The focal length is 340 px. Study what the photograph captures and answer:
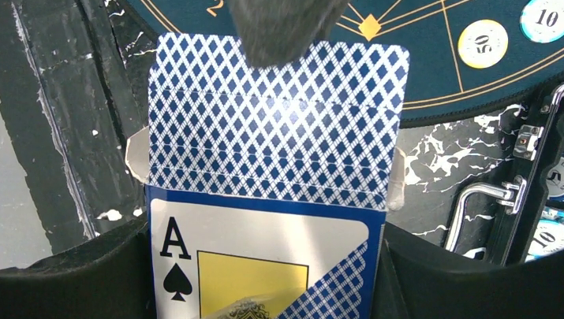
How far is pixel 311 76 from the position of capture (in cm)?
7.9

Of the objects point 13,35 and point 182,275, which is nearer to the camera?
point 182,275

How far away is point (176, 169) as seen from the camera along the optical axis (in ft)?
0.29

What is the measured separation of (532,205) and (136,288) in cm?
31.7

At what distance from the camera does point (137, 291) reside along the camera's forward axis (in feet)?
0.29

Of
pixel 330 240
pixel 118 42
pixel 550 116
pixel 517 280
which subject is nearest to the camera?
pixel 517 280

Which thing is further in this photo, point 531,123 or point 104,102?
point 104,102

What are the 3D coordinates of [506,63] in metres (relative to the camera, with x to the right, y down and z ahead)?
(0.194, -0.083, 0.303)

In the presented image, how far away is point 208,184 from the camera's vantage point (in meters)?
0.09

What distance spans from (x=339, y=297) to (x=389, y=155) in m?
0.04

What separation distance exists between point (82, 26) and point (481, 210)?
0.43 meters

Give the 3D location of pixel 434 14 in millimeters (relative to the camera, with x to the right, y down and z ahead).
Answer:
(131, -125, 300)

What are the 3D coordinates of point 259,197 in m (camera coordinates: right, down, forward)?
(-0.006, 0.010, 0.087)

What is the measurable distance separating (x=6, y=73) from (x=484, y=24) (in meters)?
0.46

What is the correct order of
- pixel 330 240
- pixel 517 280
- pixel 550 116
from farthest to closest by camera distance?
pixel 550 116 > pixel 330 240 > pixel 517 280

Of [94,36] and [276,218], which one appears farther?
[94,36]

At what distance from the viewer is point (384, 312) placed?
84mm

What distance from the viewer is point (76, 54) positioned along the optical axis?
1.090 feet

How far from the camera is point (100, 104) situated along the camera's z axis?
0.34 meters

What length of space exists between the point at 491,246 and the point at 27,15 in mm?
504

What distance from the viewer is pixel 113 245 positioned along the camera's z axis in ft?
0.28

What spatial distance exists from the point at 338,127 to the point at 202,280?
0.06 metres

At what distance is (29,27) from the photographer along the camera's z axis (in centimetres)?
32.8
